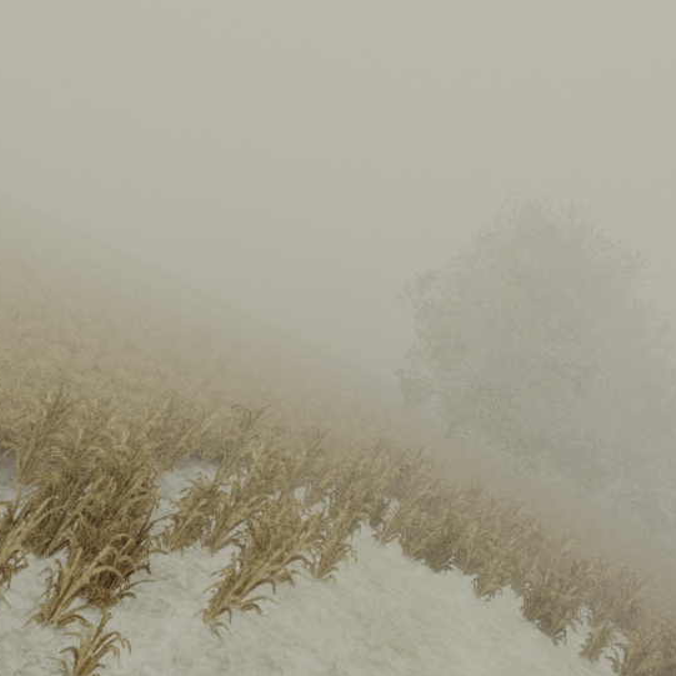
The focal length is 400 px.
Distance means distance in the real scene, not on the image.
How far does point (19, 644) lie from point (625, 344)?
34249 mm

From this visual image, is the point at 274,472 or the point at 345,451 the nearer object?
the point at 274,472

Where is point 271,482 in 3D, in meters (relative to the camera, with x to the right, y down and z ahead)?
(-1.44, 3.18, 8.63)

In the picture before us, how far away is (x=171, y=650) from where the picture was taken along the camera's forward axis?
549cm

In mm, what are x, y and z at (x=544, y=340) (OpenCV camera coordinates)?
(12276, 215, 23683)

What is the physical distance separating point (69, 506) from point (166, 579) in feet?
7.06

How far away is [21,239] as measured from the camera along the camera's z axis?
2398cm

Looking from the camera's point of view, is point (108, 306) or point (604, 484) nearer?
point (108, 306)

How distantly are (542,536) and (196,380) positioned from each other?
44.3 feet

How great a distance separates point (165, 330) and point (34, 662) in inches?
630

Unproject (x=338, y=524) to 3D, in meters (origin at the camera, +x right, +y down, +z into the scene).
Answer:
(0.00, 4.03, 8.49)

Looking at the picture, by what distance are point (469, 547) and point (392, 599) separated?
3169mm

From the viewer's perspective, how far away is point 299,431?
1519 cm

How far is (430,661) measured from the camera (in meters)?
7.91

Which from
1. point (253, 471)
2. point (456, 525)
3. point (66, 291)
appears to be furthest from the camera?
point (66, 291)

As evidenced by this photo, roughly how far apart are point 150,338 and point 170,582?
13.0 m

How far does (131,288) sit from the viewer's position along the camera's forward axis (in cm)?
2704

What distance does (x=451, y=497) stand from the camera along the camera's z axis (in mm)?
13992

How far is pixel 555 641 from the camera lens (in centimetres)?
977

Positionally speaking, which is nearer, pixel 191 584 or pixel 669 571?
pixel 191 584

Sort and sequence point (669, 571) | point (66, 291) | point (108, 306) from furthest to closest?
point (669, 571)
point (108, 306)
point (66, 291)

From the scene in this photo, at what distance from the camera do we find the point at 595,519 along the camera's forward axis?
27440 millimetres
